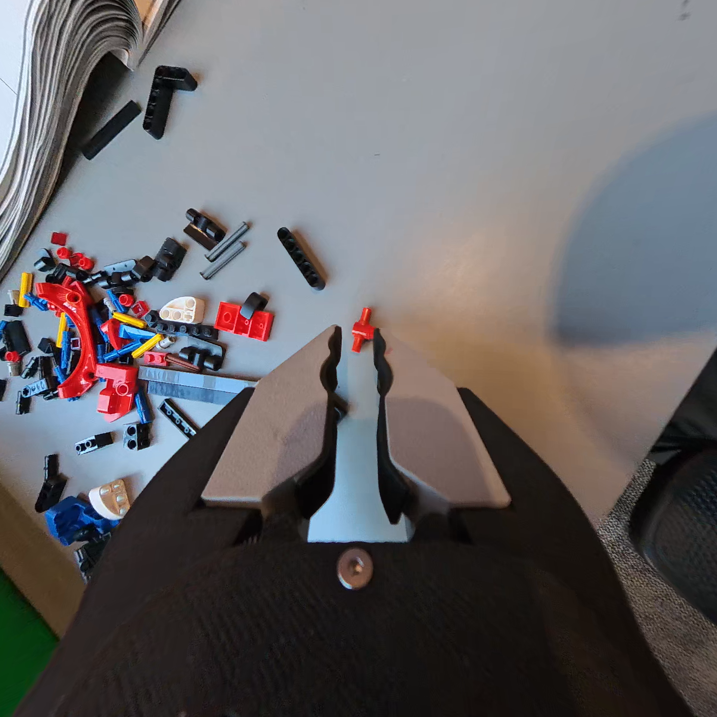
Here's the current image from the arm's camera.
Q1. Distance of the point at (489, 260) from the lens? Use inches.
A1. 6.0 inches.

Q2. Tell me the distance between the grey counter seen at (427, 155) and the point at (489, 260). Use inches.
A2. 2.6 inches.

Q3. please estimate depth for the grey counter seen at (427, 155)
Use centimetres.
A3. 15.8 centimetres.

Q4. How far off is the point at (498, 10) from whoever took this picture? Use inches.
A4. 6.0 inches.

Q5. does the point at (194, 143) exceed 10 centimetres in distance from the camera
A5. Yes.

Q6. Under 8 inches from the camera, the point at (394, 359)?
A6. Yes.

